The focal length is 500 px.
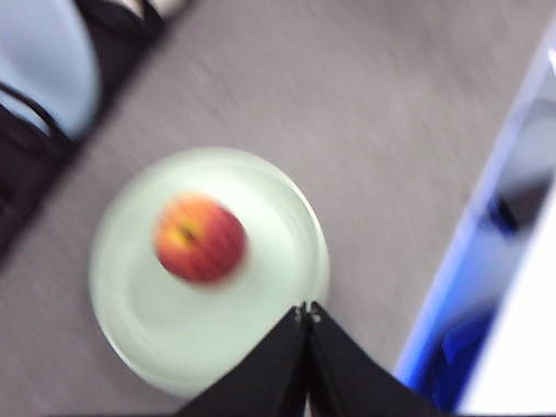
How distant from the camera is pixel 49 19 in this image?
0.422 metres

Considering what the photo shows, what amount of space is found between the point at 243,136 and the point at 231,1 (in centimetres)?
16.4

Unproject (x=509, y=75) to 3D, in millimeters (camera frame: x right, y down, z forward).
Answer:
(217, -125, 465)

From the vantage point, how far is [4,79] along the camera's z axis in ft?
1.610

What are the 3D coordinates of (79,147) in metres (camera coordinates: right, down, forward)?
(-0.195, -0.060, 0.508)

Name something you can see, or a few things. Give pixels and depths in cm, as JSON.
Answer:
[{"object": "plate", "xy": [167, 329], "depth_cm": 43.2}, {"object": "apple", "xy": [200, 239], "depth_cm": 39.0}]

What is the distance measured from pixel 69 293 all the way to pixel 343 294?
247 mm

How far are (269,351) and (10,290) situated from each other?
17.65 inches

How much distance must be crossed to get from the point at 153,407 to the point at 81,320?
0.338ft

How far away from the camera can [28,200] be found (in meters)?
0.487

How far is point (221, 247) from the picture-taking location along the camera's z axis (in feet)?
1.312

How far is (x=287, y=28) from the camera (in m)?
0.526

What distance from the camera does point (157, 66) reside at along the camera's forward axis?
0.536m

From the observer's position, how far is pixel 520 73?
464 mm

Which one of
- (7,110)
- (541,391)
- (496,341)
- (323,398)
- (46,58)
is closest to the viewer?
(323,398)

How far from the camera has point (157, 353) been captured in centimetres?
42.2

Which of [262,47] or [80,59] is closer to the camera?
[80,59]

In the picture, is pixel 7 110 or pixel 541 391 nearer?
pixel 541 391
